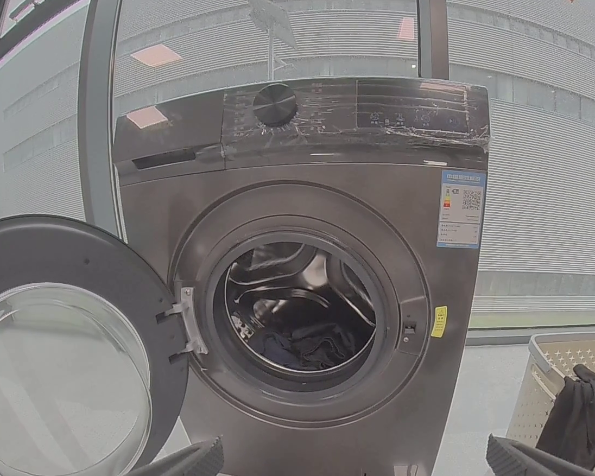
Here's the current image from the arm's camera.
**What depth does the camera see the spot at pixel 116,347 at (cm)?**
Around 34.4cm.

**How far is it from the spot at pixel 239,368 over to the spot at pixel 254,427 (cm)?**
Around 15.0cm.

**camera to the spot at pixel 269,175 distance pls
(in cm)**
Around 41.0cm.

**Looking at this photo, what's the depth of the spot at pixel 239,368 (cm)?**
Around 49.2cm.

